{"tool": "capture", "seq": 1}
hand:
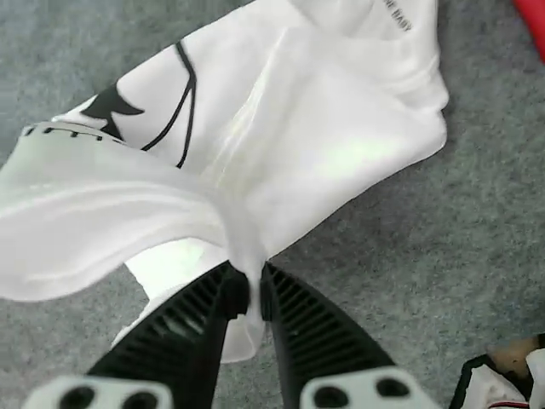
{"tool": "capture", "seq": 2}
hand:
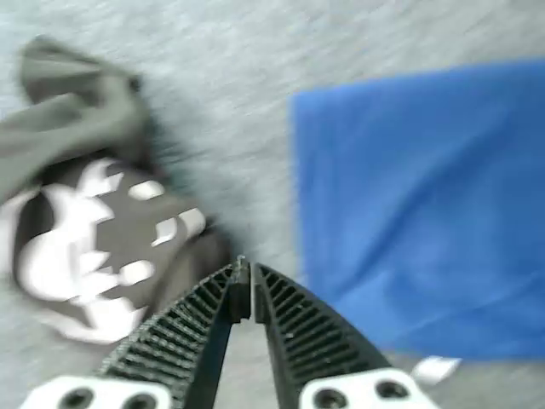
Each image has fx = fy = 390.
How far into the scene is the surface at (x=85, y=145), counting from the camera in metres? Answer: 0.185 m.
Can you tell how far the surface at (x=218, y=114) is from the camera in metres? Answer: 0.231 m.
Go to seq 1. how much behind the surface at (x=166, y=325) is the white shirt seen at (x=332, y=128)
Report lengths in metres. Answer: 0.108 m.
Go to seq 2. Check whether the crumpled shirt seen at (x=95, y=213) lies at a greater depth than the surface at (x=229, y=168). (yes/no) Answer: No.
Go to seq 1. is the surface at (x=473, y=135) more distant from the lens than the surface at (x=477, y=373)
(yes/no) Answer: No.
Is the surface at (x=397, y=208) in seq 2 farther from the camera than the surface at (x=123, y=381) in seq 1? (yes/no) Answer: Yes.
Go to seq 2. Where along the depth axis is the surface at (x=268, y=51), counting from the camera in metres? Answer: 0.225 m.
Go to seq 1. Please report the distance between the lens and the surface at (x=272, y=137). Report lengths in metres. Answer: 0.202 m.
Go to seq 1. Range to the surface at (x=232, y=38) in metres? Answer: 0.196 m.
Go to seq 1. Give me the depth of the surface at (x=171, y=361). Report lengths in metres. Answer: 0.084 m.
